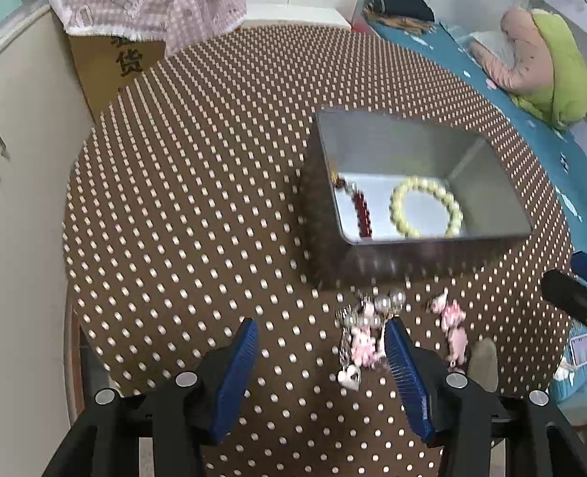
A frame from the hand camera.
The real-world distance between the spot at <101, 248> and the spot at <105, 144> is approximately 11 cm.
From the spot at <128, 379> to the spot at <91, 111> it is 115 cm.
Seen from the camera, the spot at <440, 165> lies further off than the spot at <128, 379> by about 8 cm.
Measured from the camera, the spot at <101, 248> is 18 cm away.
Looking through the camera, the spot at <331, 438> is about 14 cm away.
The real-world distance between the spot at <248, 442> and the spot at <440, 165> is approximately 25 cm.
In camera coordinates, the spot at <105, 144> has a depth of 22 cm.
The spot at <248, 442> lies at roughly 14 cm from the camera.
